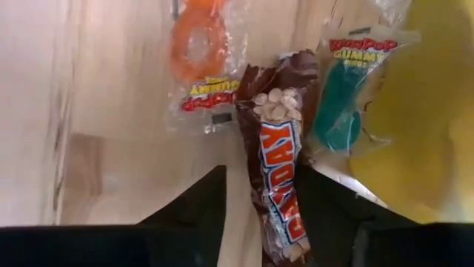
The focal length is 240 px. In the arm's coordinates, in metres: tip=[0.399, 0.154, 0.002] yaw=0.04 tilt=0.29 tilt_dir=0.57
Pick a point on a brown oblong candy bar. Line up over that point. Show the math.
Brown oblong candy bar: pixel (278, 170)
Where the gripper would land: (264, 174)
Offset right in the image ≈ 0.000 m
Offset up in the image ≈ 0.007 m
Image right, in the arm's axes = (cos(yaw), sin(yaw)) = (cos(0.04), sin(0.04)) = (0.999, 0.040)
Image up, in the arm's axes = (-sin(yaw), cos(yaw)) = (-0.040, 0.999)
Move = offset right · image right + offset up · image up = 0.000 · (0.999, 0.040) + 0.007 · (-0.040, 0.999) = (0.000, 0.007) m
New position = tip + move = (0.399, 0.154) + (0.000, 0.007) = (0.399, 0.161) m
Distance to move = √(0.000² + 0.007²) = 0.007 m
Lined up before the move (within 0.02 m)? 0.007 < 0.02, so yes
